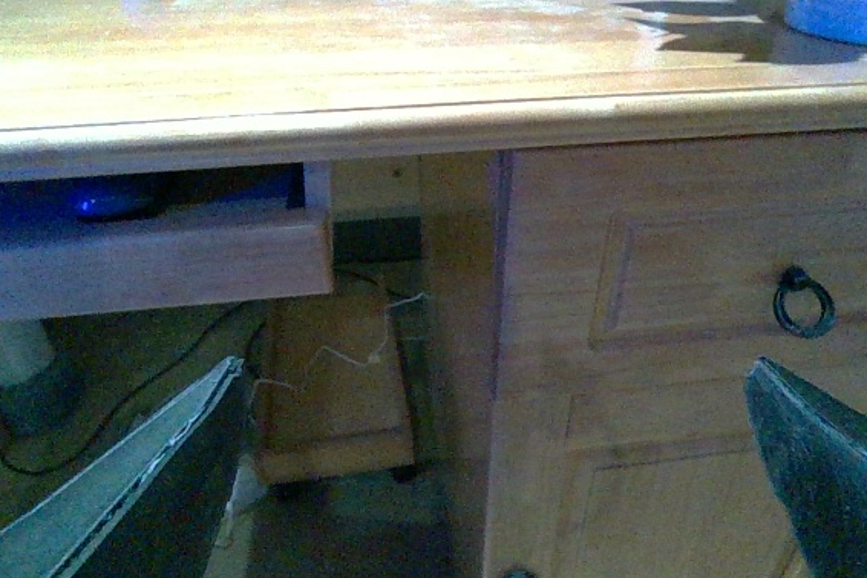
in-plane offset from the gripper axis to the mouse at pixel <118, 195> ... Left 18.2 centimetres, down 7.0 centimetres
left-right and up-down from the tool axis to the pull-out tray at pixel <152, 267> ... Left 16.5 centimetres, down 10.6 centimetres
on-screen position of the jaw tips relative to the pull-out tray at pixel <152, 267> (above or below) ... Below
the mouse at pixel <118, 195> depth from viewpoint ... 32.5 centimetres
